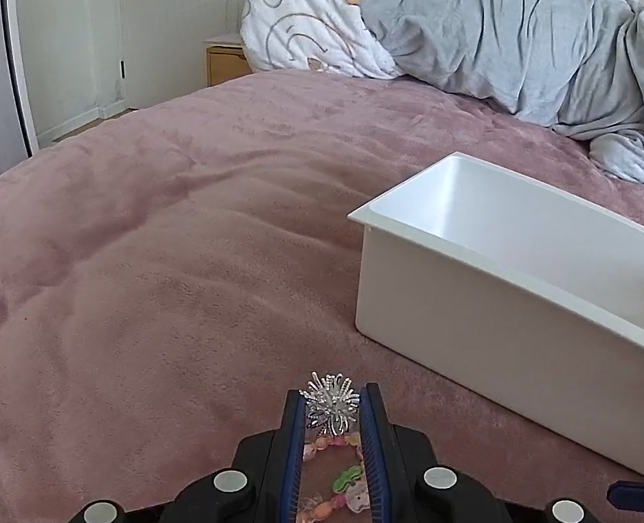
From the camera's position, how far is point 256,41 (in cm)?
82.0

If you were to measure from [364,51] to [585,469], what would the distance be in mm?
830

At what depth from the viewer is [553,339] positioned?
0.660 ft

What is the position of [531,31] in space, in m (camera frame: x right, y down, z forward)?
(0.420, -0.477, 0.690)

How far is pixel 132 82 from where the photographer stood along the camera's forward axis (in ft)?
7.051

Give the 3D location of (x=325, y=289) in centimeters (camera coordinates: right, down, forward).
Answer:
(0.2, 2.2, 32.4)

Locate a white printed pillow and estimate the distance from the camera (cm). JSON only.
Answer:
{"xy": [301, 7], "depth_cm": 75.8}

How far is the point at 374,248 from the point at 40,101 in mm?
2293

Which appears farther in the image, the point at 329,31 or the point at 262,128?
the point at 329,31

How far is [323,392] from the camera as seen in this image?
0.402 feet

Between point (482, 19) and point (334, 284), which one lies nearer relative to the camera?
point (334, 284)

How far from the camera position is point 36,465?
175mm

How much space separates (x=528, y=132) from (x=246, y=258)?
0.673 meters

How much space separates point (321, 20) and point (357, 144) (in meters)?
0.402

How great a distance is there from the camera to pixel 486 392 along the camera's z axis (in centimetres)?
25.3

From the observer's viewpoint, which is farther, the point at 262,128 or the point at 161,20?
the point at 161,20

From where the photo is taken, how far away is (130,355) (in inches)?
9.62

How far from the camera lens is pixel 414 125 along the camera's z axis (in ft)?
2.127
